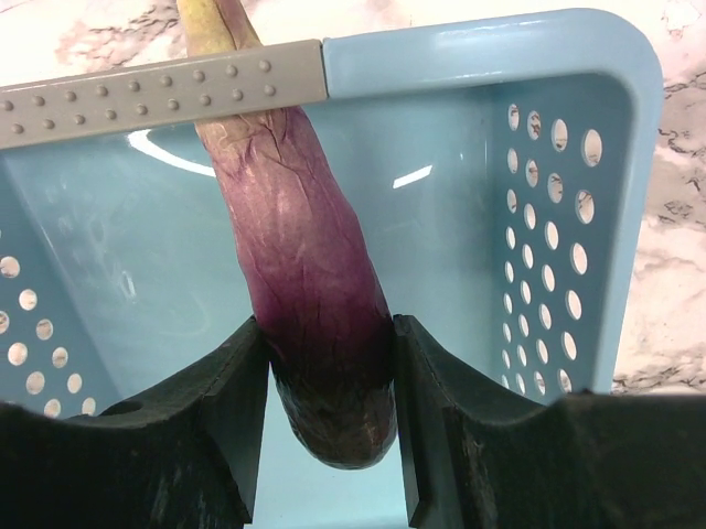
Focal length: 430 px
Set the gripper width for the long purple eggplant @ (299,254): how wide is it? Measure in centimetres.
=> 3.4 centimetres
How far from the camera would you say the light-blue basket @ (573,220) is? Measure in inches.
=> 5.7 inches
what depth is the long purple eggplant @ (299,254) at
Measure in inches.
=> 4.3 inches
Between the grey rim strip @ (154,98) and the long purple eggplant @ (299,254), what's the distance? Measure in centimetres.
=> 4.9 centimetres
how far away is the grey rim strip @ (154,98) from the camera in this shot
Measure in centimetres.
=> 9.8 centimetres
